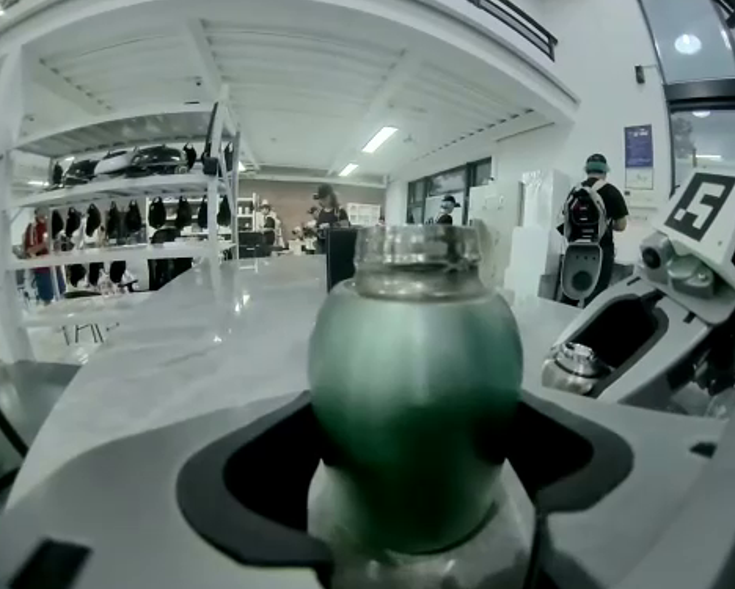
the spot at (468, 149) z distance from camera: 3593mm
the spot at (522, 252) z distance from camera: 2388mm
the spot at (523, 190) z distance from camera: 2349mm
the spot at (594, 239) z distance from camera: 1189mm
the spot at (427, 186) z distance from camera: 5047mm
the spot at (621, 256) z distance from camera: 1524mm
